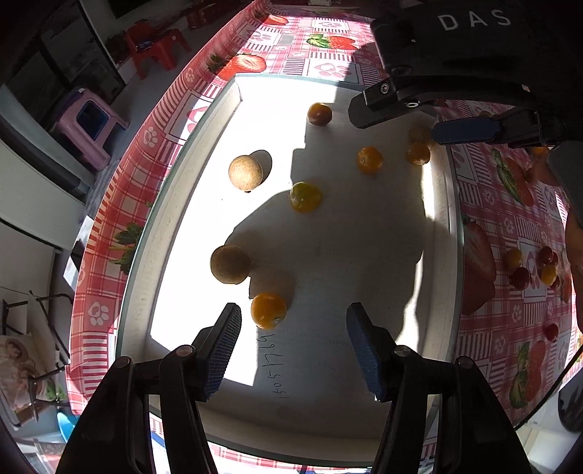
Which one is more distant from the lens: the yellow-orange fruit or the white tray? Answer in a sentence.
It would be the white tray.
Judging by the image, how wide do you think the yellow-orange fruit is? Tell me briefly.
Close to 21mm.
